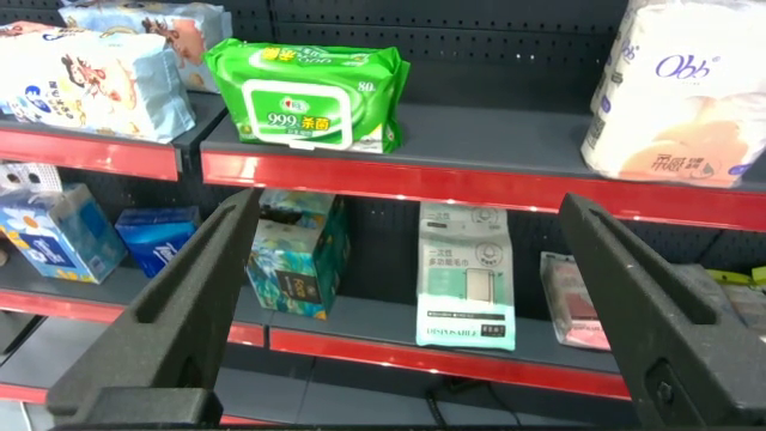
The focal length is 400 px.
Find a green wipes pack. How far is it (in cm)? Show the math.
Position in the image: (309, 95)
Opposite edges: (222, 91), (398, 101)
Apparent span = √((398 - 222)² + (101 - 91)²) = 176 px
True span ≈ 18.1 cm
Distance = focal length × true span / apparent span = 400 × 18.1 / 176 = 41.1 cm
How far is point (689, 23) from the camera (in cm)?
31.8
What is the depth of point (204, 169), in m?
0.46
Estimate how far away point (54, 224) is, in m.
0.67
